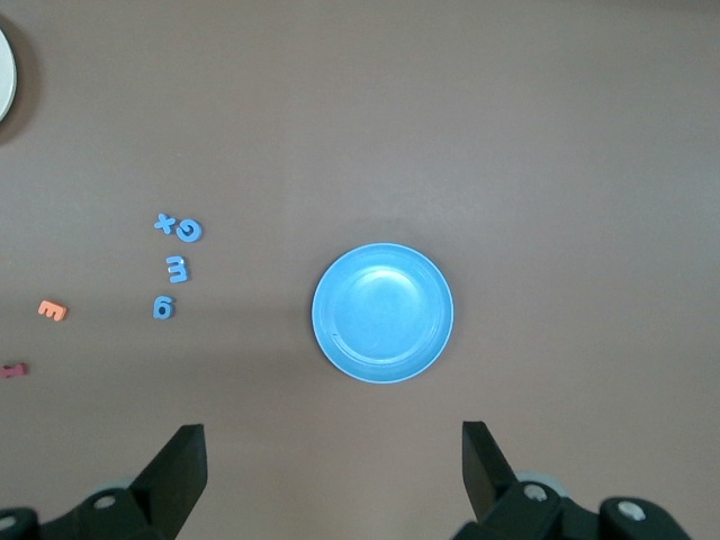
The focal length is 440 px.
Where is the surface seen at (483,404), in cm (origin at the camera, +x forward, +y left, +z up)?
(64.4, -17.9, -19.7)

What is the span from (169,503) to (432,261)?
0.538 m

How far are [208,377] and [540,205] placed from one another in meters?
0.543

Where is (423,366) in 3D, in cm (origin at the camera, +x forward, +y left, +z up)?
(61.6, -8.6, -13.3)

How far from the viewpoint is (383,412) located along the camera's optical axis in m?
0.642

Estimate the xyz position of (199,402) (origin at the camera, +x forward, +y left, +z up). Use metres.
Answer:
(0.634, 0.238, -0.191)

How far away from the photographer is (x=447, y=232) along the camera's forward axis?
627 mm

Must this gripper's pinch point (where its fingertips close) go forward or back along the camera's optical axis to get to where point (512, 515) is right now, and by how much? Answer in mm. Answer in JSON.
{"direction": "back", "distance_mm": 68}

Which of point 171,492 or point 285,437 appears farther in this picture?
point 285,437

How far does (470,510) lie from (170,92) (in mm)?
749

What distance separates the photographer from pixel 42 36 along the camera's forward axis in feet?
1.948

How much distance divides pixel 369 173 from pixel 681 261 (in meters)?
0.479

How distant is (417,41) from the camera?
0.607 metres

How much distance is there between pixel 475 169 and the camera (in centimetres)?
62.2

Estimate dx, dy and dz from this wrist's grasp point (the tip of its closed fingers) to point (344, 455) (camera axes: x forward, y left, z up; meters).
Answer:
(0.480, 0.016, -0.212)

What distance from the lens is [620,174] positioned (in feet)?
2.061

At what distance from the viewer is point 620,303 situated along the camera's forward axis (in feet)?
2.101

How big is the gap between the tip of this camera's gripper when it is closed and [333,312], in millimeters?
461

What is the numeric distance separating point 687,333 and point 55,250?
0.934 metres

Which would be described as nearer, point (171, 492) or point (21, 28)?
point (171, 492)

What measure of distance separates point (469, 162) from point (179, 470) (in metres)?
0.578

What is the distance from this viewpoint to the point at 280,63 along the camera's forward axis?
0.604 metres

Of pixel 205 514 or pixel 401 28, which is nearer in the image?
pixel 401 28

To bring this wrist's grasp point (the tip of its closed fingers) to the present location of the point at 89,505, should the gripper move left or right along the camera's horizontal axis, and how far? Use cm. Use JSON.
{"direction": "left", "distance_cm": 5.3}

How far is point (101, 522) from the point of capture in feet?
0.315
